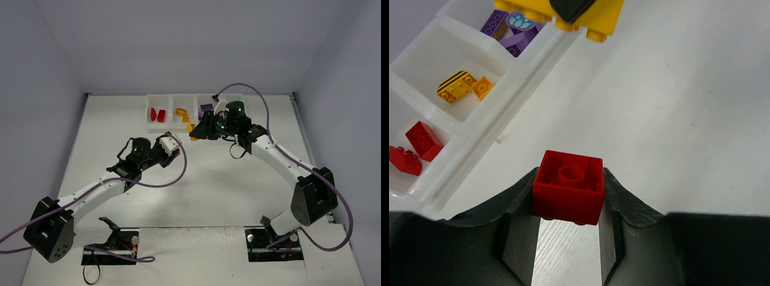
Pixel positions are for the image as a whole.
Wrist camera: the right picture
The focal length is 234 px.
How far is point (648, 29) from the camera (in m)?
0.362
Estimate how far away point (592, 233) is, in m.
0.280
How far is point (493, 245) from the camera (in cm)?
6.5
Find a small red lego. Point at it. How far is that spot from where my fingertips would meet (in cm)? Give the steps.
Where the fingertips would meet: at (568, 173), depth ~ 14.9 cm
Small red lego: at (569, 186), depth ~ 10.5 cm
Forward = object depth - fingertip depth = 10.5 - 14.9 = -4.4 cm
Right of the fingertips ~ 0.2 cm
Down from the fingertips ~ 0.1 cm
Distance = sqrt(forward**2 + right**2 + down**2) = sqrt((-4.4)**2 + 0.2**2 + 0.1**2) = 4.4 cm
